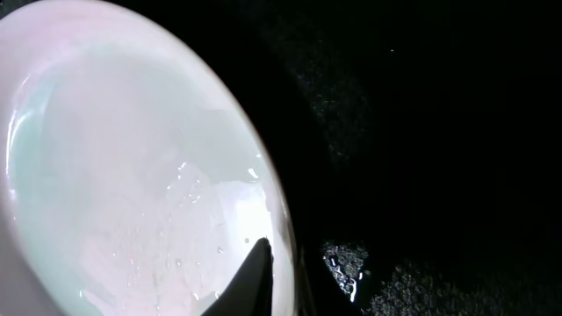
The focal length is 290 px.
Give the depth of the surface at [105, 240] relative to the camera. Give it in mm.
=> 135 millimetres
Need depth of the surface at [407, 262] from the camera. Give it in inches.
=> 3.8 inches
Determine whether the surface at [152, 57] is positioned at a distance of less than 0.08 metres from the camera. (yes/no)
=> No
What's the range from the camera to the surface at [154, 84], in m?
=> 0.113 metres
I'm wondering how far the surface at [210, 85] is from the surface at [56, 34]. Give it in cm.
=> 8.1 centimetres
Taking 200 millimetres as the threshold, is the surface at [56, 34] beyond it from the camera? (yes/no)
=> No
